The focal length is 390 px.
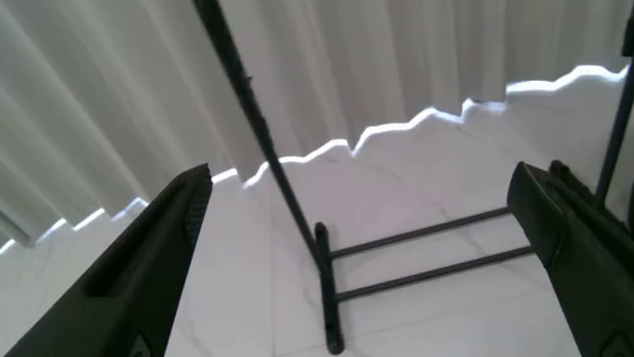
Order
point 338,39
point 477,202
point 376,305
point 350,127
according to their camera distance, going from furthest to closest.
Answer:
point 350,127 → point 338,39 → point 477,202 → point 376,305

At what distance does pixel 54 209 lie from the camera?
155.0cm

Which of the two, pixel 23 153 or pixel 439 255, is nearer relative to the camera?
pixel 439 255

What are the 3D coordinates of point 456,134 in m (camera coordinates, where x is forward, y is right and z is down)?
(1.419, 0.513, -0.161)

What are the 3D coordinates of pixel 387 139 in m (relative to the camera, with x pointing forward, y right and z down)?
(1.504, 0.274, -0.150)

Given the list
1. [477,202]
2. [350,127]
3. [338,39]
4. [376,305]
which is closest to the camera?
[376,305]

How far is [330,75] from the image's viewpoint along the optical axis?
136.0 centimetres

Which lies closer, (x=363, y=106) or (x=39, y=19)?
(x=39, y=19)

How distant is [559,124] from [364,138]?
68.4 cm

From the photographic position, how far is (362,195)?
1.30 m

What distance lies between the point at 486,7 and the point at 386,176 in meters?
0.64

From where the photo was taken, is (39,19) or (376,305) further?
(39,19)

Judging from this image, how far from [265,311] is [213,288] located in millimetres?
204

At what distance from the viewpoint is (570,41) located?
1.36 meters

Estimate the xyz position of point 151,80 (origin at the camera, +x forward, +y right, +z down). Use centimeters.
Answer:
(131.4, -54.8, -32.6)

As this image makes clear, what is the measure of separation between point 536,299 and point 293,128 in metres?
0.97

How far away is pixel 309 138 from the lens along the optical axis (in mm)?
1517

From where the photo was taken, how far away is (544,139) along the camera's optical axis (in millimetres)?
1270

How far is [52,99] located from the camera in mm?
1300

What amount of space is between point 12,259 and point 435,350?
161.1 cm

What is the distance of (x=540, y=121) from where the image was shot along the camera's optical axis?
52.92 inches

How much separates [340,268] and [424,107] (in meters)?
0.74

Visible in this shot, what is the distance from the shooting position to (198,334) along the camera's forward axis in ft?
3.44
